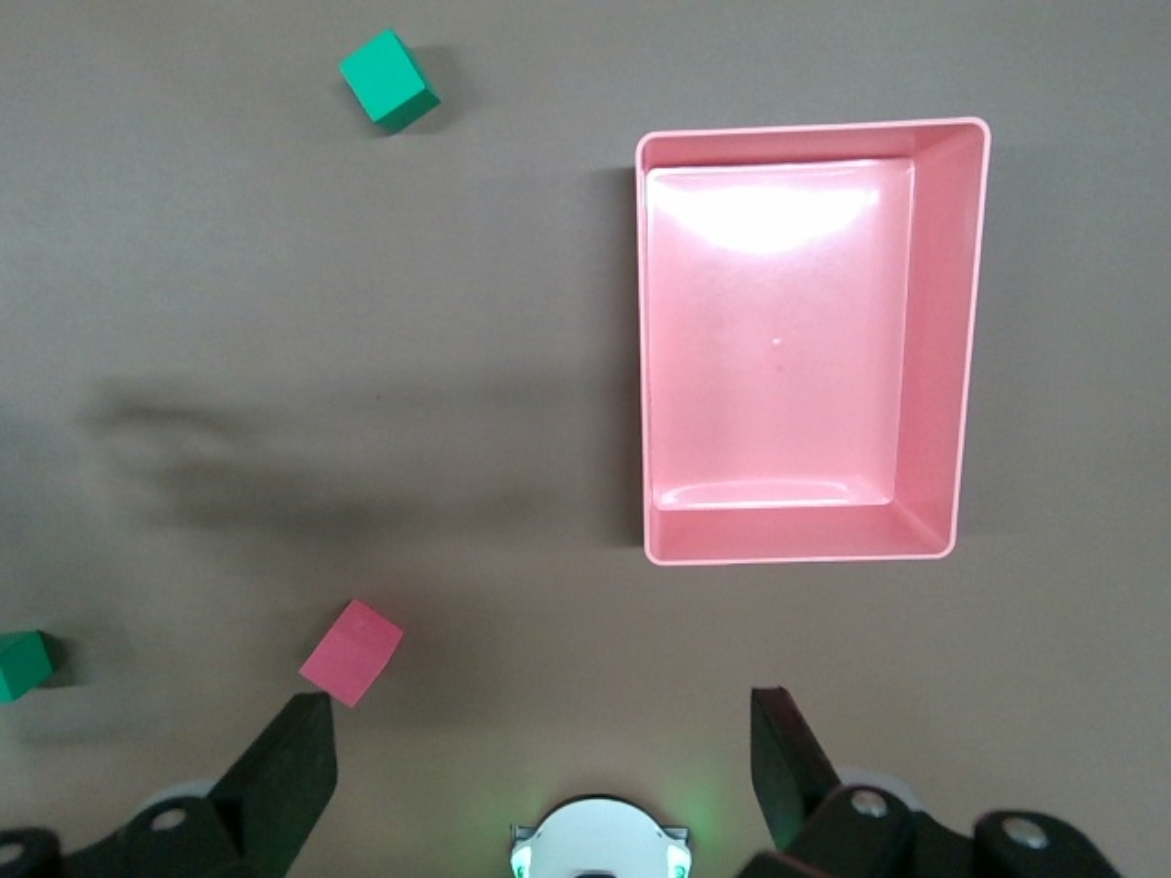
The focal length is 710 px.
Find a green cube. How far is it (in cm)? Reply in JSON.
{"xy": [396, 96], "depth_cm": 52.8}
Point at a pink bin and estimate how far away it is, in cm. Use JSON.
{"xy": [811, 255], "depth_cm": 59.3}
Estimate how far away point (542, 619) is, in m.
0.690
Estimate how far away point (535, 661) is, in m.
0.702
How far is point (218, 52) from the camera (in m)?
0.574
